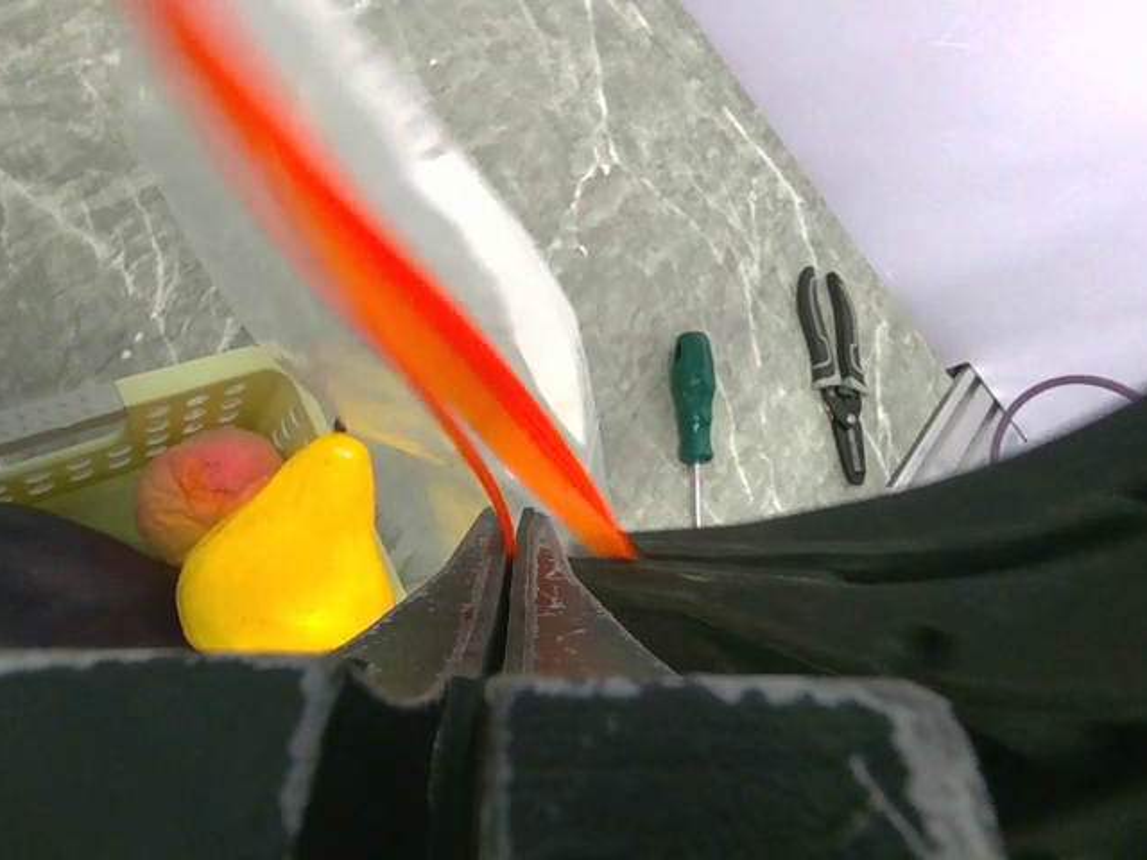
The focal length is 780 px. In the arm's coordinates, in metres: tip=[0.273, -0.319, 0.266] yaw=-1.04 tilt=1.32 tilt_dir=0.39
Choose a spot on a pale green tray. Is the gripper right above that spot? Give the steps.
Pale green tray: at (45, 439)
Going straight down, the gripper lands at: (271, 653)
Offset right in the image: about -0.098 m
Offset up in the image: about 0.058 m
Image right, in the arm's axes = (cos(yaw), sin(yaw)) = (cos(-1.04), sin(-1.04)) = (0.506, -0.862)
Image up, in the arm's axes = (-sin(yaw), cos(yaw)) = (0.862, 0.506)
Move = offset right * image right + offset up * image up = -0.098 * (0.506, -0.862) + 0.058 * (0.862, 0.506) = (0.000, 0.114) m
New position = tip + move = (0.273, -0.319) + (0.000, 0.114) = (0.273, -0.205) m
Length of the move = sqrt(0.000^2 + 0.114^2) = 0.114 m
Lined up (within 0.02 m)? 0.114 >= 0.02, so no
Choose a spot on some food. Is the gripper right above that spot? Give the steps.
Food: at (287, 556)
Going straight down, the gripper lands at: (271, 653)
Offset right in the image: about -0.019 m, after correcting for the viewing angle (in raw pixels, the point is right of the landing spot)
Offset up in the image: about 0.019 m
Image right, in the arm's axes = (cos(yaw), sin(yaw)) = (cos(-1.04), sin(-1.04)) = (0.506, -0.862)
Image up, in the arm's axes = (-sin(yaw), cos(yaw)) = (0.862, 0.506)
Move = offset right * image right + offset up * image up = -0.019 * (0.506, -0.862) + 0.019 * (0.862, 0.506) = (0.007, 0.026) m
New position = tip + move = (0.273, -0.319) + (0.007, 0.026) = (0.280, -0.293) m
Length of the move = sqrt(0.007^2 + 0.026^2) = 0.027 m
Lined up (within 0.02 m)? 0.027 >= 0.02, so no
